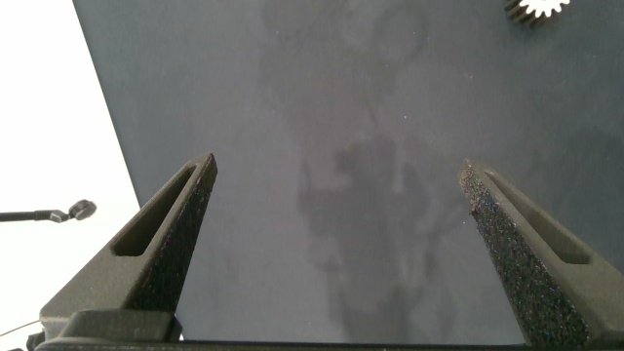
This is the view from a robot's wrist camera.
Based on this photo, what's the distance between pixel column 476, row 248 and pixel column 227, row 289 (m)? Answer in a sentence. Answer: The distance from pixel column 476, row 248 to pixel column 227, row 289 is 0.265 meters.
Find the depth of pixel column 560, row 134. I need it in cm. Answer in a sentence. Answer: Relative to the camera, pixel column 560, row 134 sits at a depth of 29.2 centimeters.
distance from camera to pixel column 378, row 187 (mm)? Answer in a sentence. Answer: Pixel column 378, row 187 has a depth from the camera of 318 millimeters.
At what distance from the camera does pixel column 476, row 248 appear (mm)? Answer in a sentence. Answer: The range from the camera to pixel column 476, row 248 is 314 millimeters.
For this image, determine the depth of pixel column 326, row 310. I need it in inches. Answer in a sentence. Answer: Pixel column 326, row 310 is at a depth of 13.3 inches.
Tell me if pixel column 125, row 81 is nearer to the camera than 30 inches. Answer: yes
